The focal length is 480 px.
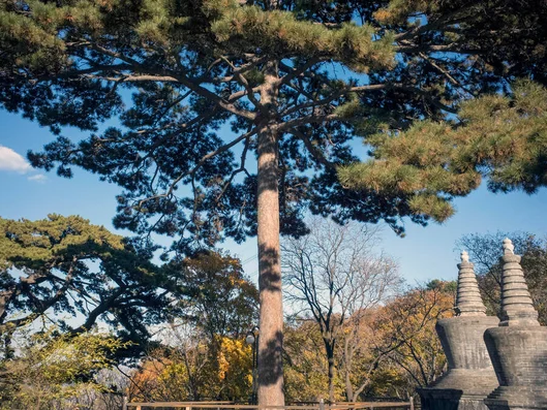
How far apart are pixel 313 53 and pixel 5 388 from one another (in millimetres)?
9113

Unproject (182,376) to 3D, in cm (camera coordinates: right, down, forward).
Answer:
(-413, 779, 2151)

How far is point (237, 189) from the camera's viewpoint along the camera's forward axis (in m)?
15.6

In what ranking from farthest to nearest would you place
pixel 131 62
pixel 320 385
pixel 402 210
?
pixel 320 385 > pixel 402 210 > pixel 131 62

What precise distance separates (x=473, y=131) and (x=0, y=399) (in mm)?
11043

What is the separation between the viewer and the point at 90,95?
39.3 feet

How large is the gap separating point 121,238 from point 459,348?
1602cm

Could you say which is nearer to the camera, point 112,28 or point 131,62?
point 112,28

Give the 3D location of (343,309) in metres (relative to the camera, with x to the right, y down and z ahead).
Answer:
(3.12, 4.64, 21.16)

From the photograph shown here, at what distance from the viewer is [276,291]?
1009 centimetres

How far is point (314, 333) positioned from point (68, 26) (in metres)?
21.6

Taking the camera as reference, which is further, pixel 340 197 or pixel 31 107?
pixel 340 197

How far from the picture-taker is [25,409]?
958 centimetres

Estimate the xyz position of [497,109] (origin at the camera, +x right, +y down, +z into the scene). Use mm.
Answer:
(3989, -1692, 8511)

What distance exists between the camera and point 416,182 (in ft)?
24.5

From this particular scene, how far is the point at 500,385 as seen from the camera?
25.8ft

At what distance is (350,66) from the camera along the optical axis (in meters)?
7.70

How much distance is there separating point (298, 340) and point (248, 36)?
806 inches

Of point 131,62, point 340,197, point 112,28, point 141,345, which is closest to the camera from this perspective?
point 112,28

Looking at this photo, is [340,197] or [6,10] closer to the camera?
[6,10]

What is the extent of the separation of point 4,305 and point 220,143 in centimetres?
1106

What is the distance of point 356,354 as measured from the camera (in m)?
27.0

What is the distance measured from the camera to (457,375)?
10.3 meters
